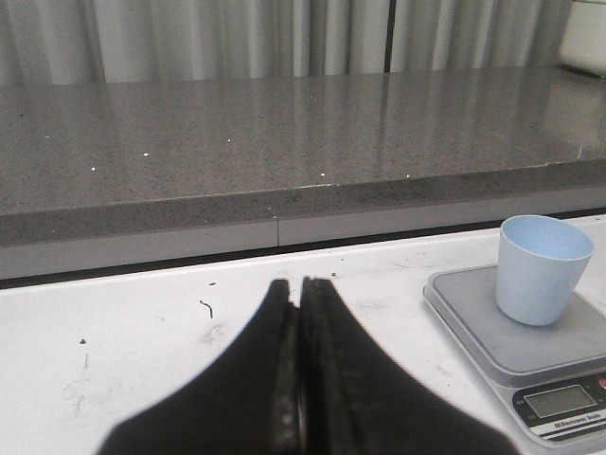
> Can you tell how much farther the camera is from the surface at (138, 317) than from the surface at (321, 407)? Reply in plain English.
Measured from the camera, the surface at (138, 317) sits behind the surface at (321, 407) by 0.426 meters.
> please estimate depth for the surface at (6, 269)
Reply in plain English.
The distance from the camera to the surface at (6, 269) is 0.545 meters.
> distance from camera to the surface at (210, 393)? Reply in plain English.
Relative to the camera, the surface at (210, 393) sits at a depth of 0.068 meters.
